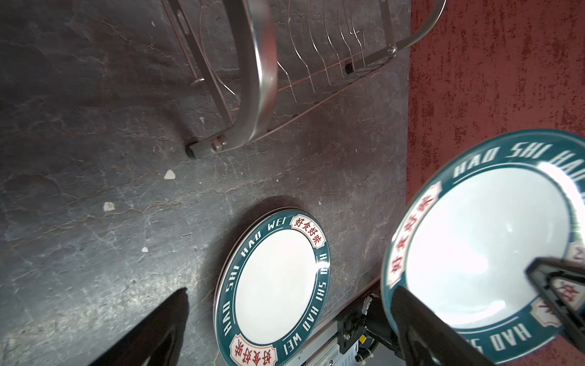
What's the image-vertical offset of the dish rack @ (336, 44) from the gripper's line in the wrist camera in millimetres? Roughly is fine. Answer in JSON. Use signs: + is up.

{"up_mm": 124}

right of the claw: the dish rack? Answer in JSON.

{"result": true}

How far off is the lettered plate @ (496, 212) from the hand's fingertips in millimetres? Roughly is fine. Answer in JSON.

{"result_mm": 177}

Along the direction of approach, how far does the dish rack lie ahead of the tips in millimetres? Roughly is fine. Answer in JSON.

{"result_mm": 347}

